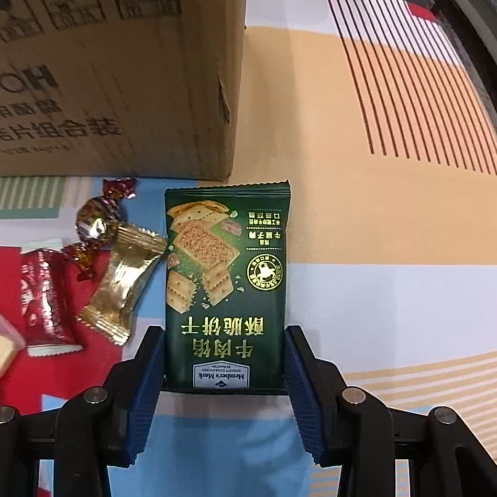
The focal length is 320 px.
From the camera's point of view, which is nearer: the cardboard box or the green cracker packet located at column 225, row 234? the cardboard box
Does the green cracker packet located at column 225, row 234 fit in 6 centimeters of space side to side? Reply YES or NO. YES
Whats the length of the green cracker packet located at column 225, row 234
Measure in centimetres. approximately 8.1 centimeters
Distance between the green cracker packet located at column 225, row 234 and the gold packet located at column 135, row 249 please
Measure in centimetres. approximately 6.1 centimeters
